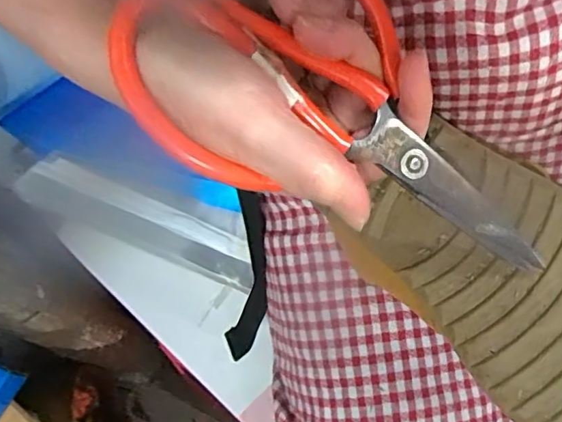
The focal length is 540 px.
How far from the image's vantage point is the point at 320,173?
0.196 m

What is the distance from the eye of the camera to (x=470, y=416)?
311 mm

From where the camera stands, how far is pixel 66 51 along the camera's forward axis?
0.740 ft

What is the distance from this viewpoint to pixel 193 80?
20.2 cm

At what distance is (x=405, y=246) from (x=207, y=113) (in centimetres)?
11.4

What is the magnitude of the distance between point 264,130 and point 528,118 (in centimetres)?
17.5

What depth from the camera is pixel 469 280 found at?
0.239 meters

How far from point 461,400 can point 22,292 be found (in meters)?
0.412

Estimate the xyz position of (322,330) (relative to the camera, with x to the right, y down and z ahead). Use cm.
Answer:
(2.8, 7.5, 33.6)

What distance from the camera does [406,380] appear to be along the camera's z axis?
12.37 inches

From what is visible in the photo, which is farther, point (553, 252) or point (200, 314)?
point (200, 314)

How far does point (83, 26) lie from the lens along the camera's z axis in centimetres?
22.4

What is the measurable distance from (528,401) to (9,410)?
0.483 m

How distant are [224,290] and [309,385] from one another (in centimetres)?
19.5

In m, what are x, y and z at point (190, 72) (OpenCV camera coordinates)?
(-0.027, -0.045, 0.203)

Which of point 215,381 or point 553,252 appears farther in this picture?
point 215,381

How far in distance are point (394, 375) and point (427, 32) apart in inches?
7.58

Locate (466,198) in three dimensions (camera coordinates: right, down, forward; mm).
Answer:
(78, -6, 218)

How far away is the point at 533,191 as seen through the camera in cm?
23.5

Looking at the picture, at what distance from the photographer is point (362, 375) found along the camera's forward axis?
32.0 centimetres
